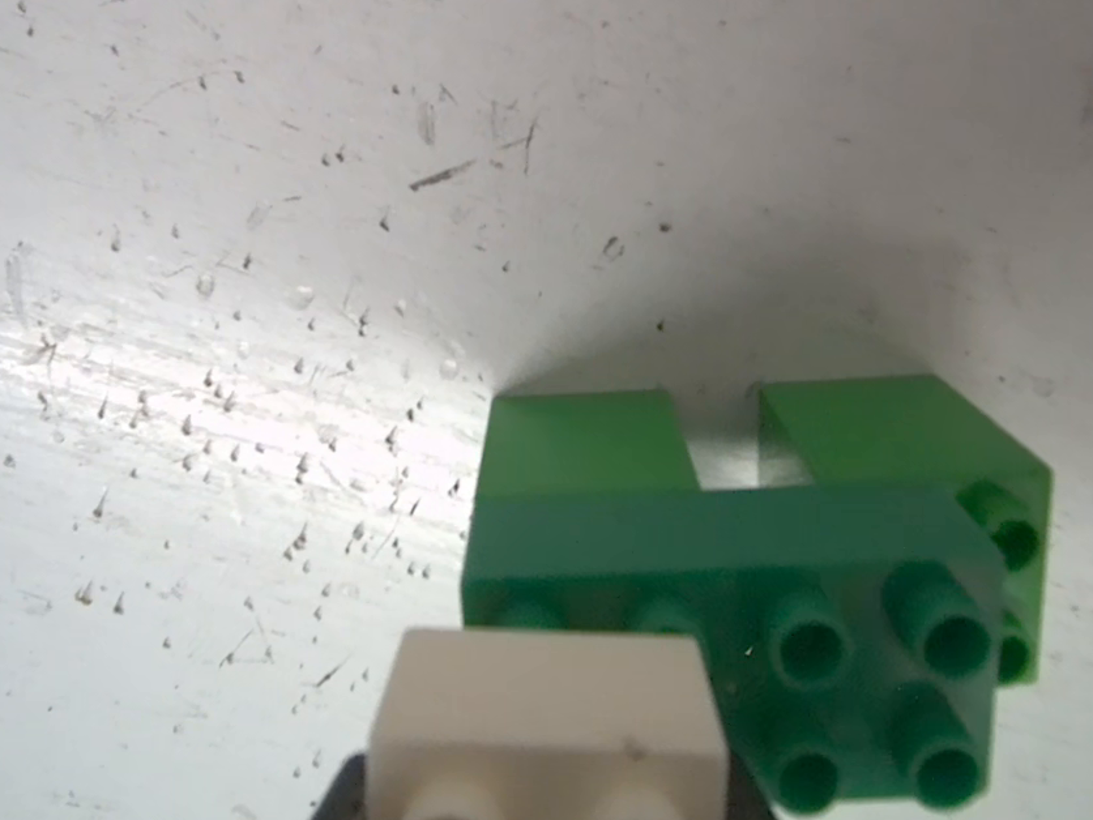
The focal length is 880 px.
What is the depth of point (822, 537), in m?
0.109
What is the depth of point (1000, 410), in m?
0.158
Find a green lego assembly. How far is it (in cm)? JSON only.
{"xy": [840, 585], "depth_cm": 10.4}
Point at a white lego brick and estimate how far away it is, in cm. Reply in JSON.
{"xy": [543, 754], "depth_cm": 7.6}
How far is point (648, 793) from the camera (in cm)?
7.6
